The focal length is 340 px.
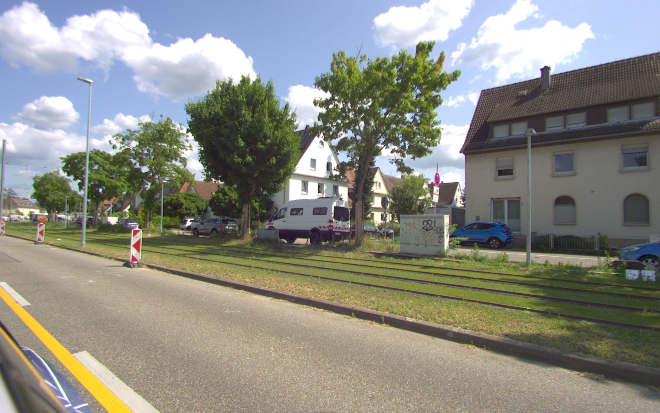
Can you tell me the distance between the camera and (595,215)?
20.2 m

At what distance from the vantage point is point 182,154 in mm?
35938

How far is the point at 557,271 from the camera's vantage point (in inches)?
413

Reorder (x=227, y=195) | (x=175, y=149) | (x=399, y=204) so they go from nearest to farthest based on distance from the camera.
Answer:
(x=175, y=149)
(x=227, y=195)
(x=399, y=204)

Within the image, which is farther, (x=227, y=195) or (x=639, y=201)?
(x=227, y=195)

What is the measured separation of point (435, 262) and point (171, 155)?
101ft

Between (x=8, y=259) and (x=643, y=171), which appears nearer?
(x=8, y=259)

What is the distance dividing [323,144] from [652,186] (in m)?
30.2

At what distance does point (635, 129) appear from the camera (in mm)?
19037

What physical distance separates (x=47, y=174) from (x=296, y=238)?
75.0 m

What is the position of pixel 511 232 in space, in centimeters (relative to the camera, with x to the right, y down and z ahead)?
(1153, 164, 2121)

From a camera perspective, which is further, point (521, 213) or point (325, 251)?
point (521, 213)

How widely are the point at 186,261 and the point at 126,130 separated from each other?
28.8 meters

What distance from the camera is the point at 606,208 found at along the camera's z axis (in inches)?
787

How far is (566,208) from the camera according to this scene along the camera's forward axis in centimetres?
2139

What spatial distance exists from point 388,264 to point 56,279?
377 inches

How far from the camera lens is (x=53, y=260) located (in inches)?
473

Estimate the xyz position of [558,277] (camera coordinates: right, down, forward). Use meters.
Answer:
(6.50, 1.95, 9.53)

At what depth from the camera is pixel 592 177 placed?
20426 millimetres

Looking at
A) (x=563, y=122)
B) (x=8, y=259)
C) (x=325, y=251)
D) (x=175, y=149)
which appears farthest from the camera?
(x=175, y=149)

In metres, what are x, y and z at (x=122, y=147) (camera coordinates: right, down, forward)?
(-19.64, -5.45, 33.28)

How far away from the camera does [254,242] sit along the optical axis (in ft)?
68.7

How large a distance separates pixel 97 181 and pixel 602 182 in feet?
168
